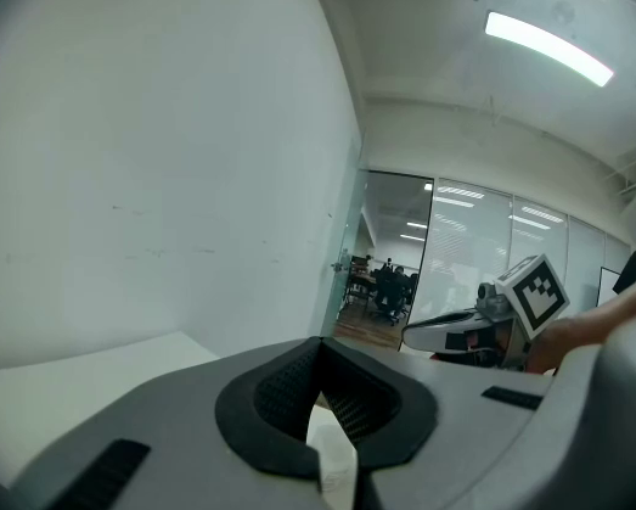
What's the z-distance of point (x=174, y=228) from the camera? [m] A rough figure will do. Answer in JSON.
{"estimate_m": 0.41}
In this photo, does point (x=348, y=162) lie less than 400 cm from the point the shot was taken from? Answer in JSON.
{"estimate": true}
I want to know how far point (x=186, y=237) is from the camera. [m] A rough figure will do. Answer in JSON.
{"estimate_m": 0.45}
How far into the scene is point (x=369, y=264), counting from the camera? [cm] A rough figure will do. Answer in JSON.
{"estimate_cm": 338}
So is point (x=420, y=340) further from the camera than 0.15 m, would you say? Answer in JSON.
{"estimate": true}
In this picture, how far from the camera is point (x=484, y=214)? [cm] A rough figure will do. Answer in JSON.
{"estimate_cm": 186}
